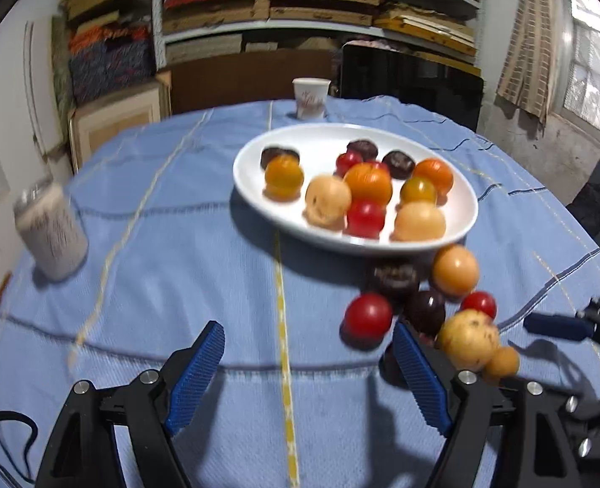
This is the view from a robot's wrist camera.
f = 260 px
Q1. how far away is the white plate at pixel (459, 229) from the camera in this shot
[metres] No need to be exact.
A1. 0.19 m

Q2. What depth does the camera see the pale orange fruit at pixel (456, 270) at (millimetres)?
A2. 164 mm

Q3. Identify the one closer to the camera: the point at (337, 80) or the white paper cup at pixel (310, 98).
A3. the white paper cup at pixel (310, 98)

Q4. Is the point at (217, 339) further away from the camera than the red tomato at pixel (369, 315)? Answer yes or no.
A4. no

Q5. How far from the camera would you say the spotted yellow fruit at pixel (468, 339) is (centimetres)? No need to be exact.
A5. 11 cm

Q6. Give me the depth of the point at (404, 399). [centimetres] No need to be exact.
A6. 12 cm

